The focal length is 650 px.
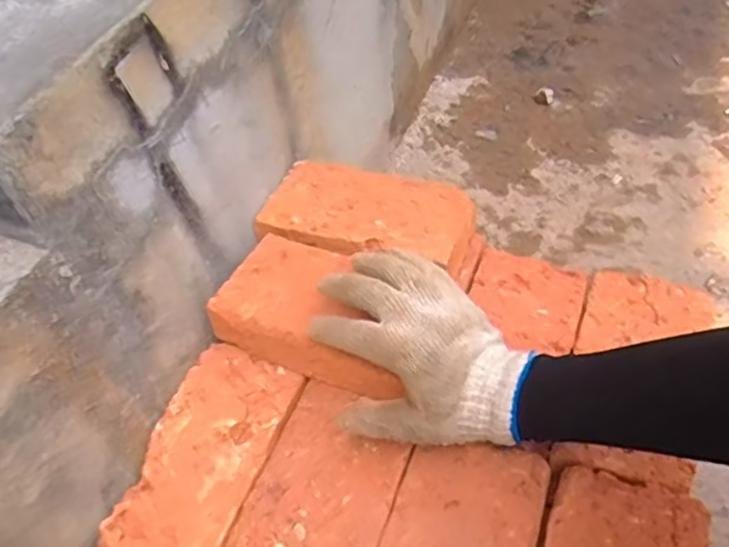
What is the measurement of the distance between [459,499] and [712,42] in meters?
0.958

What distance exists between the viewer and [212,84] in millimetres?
531

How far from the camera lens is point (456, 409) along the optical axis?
0.463 meters

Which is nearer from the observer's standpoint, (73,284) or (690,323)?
(73,284)

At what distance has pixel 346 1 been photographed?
0.734 meters

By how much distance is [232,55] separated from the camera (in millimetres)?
551

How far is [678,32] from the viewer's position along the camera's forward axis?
43.48 inches

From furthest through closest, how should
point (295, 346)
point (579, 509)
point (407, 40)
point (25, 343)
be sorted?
point (407, 40)
point (295, 346)
point (579, 509)
point (25, 343)

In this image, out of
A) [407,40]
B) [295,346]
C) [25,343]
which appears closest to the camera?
[25,343]

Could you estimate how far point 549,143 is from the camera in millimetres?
963

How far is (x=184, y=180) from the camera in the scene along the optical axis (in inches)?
20.63

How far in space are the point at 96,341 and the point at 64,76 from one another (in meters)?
0.181

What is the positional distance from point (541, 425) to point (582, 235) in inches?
17.59

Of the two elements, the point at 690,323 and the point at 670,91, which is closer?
the point at 690,323

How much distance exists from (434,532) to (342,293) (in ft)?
0.613

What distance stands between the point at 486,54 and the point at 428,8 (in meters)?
0.163

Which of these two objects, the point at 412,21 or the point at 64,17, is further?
the point at 412,21

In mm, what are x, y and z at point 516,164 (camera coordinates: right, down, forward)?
(221, -159, 942)

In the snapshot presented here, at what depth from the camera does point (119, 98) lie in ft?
1.447

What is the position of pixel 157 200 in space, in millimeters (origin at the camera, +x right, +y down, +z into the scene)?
(-159, -56, 499)

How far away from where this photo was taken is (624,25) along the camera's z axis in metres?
1.137

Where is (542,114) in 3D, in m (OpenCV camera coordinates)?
(0.278, -0.248, 1.008)

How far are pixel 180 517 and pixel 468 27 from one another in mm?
996
